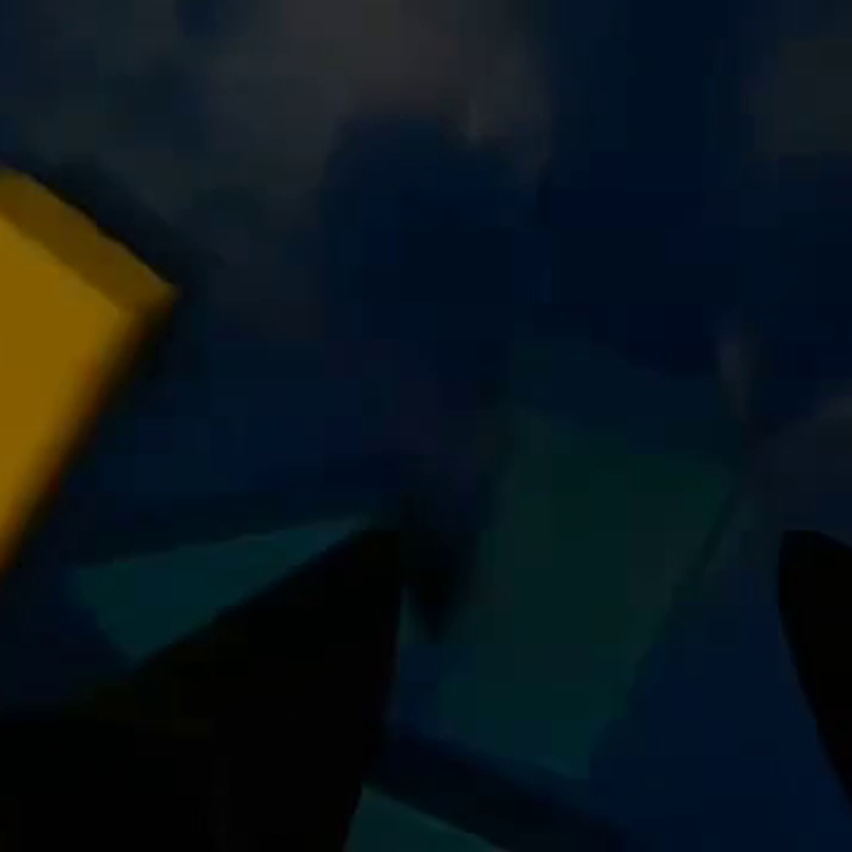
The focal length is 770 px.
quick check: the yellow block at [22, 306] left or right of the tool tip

Confirmed: left.

